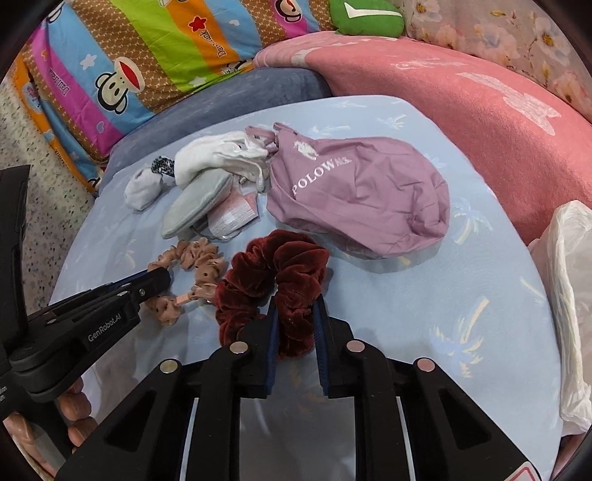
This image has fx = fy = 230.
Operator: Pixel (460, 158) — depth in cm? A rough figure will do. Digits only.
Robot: 19
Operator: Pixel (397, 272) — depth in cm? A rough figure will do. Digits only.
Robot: 14
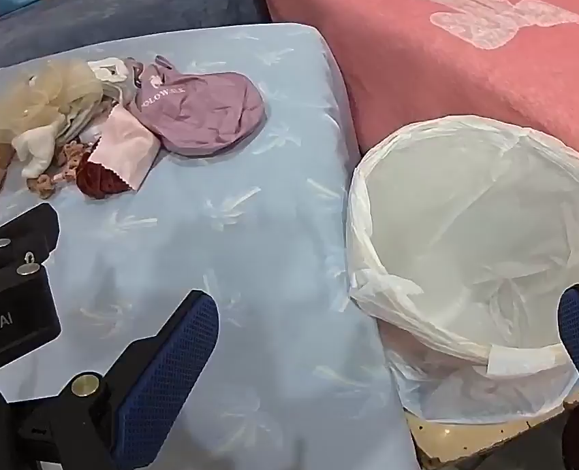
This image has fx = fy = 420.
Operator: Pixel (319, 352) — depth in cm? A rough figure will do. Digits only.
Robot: 26
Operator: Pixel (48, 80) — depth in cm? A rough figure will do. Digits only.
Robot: 36
